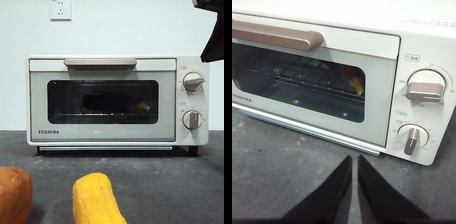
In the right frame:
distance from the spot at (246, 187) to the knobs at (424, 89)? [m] 0.266
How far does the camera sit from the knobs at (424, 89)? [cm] 19.7
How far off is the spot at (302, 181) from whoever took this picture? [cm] 30.2
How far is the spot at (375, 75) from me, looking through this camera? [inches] 9.0
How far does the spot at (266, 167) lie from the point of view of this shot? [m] 0.323
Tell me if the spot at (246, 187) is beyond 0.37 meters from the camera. No
